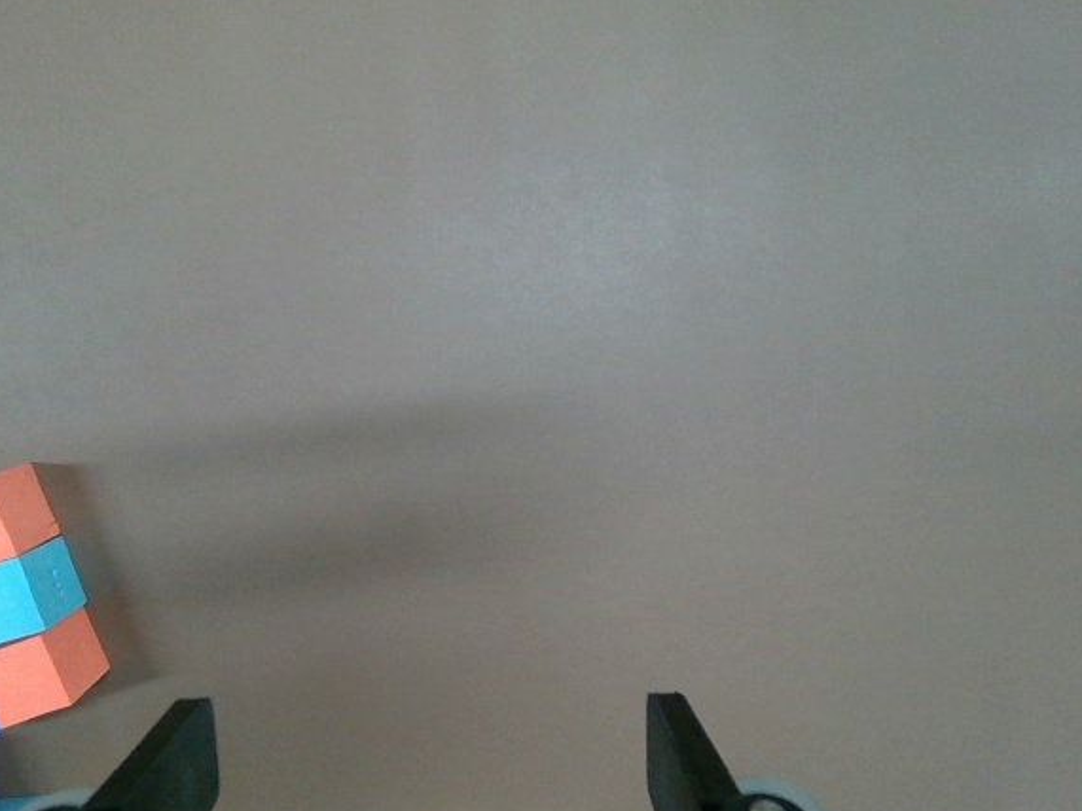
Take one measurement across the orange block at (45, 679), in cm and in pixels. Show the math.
Physical size ~ 5.8 cm
Edges: (28, 640), (59, 709)
Size in pixels = sqrt((59 - 28)**2 + (709 - 640)**2) = 76 px
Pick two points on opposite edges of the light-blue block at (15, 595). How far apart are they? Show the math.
Physical size ~ 5.7 cm
Edges: (3, 561), (30, 634)
Size in pixels = sqrt((30 - 3)**2 + (634 - 561)**2) = 78 px
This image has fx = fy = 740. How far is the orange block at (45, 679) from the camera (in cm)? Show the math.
Depth = focal length * physical size / size in pixels = 740 * 5.8 / 76 = 56.5 cm
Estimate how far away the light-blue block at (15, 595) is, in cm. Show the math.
Depth = focal length * physical size / size in pixels = 740 * 5.7 / 78 = 54.1 cm
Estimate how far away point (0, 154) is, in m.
0.543
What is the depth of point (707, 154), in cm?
54.5
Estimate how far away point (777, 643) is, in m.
0.605
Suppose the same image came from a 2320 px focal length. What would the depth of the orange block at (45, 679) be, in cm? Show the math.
Depth = focal length * physical size / size in pixels = 2320 * 5.8 / 76 = 177.1 cm
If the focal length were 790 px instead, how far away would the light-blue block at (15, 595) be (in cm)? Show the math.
Depth = focal length * physical size / size in pixels = 790 * 5.7 / 78 = 57.7 cm
